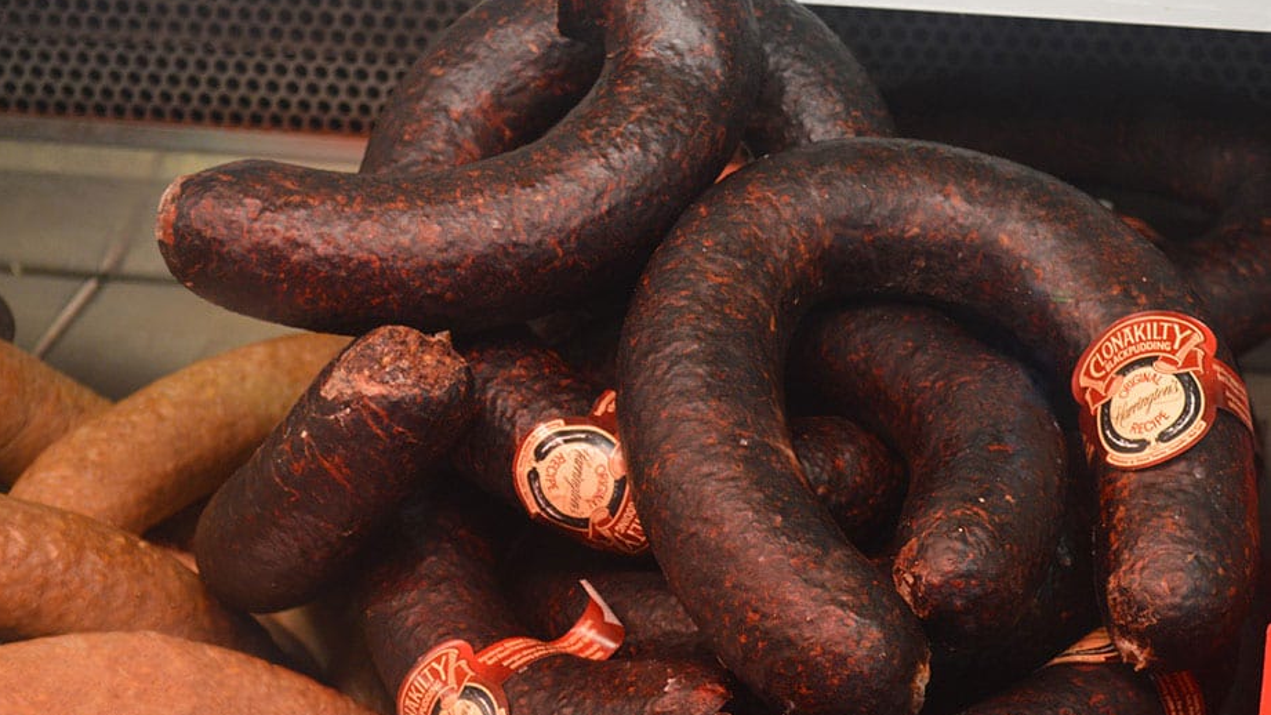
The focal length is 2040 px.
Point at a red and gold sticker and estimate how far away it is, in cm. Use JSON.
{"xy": [1153, 388], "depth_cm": 56.3}
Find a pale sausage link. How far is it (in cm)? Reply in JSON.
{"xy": [177, 432], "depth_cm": 69.8}
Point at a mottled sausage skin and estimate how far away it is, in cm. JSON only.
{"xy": [747, 441], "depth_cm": 54.4}
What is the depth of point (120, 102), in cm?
78.0
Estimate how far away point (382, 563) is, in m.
0.625
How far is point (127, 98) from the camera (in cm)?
78.0
